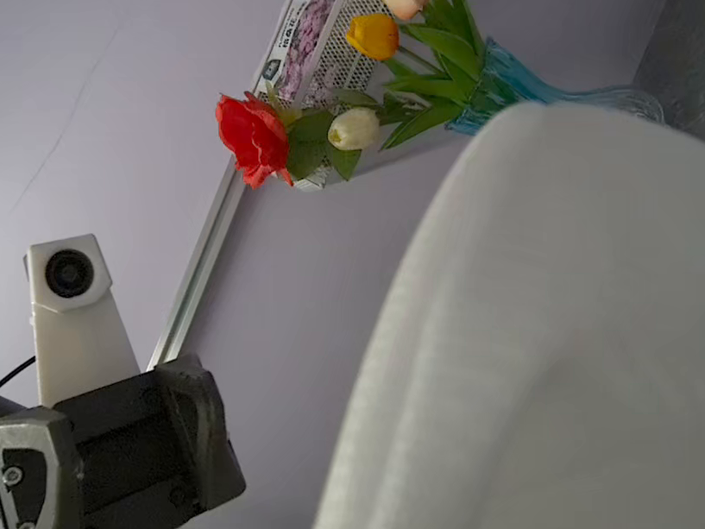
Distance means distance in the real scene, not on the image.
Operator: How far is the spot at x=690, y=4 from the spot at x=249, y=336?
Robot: 58 cm
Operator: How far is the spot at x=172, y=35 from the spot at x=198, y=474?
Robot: 58 cm
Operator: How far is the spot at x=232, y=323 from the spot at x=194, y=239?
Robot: 11 cm
